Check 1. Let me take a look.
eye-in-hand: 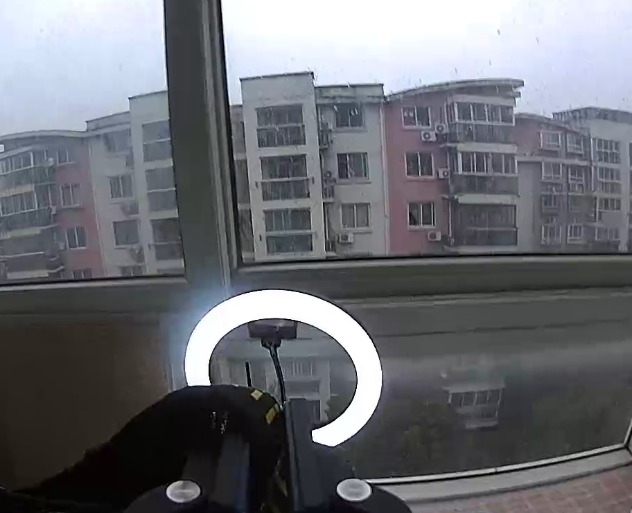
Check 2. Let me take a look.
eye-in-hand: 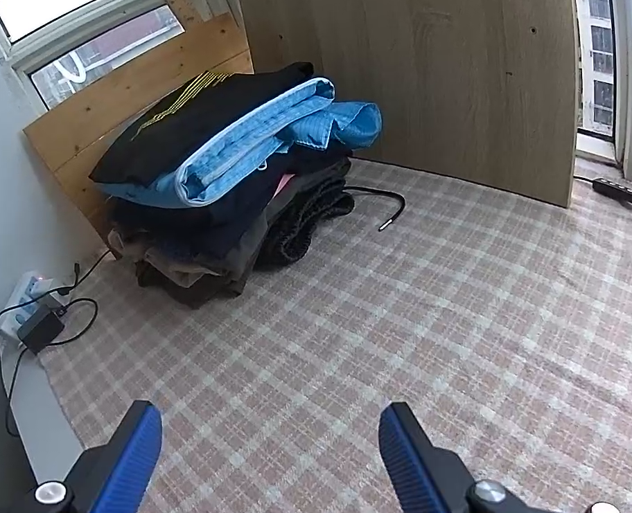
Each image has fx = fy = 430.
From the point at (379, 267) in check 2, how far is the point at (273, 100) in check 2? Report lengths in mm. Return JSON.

{"result_mm": 206}

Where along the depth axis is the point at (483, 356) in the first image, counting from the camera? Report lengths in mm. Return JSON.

{"result_mm": 654}

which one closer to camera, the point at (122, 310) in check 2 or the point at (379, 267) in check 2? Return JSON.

{"result": "point at (379, 267) in check 2"}

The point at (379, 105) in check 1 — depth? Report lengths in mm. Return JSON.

{"result_mm": 558}

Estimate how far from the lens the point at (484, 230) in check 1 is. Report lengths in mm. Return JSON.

{"result_mm": 600}

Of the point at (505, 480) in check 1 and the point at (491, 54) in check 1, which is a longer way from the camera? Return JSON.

{"result": "point at (505, 480) in check 1"}

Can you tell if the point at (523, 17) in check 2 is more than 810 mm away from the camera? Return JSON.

{"result": false}

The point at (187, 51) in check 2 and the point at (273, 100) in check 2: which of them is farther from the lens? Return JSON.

{"result": "point at (187, 51) in check 2"}

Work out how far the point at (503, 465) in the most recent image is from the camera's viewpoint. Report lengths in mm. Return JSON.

{"result_mm": 258}

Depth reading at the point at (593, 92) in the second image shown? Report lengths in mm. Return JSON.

{"result_mm": 476}

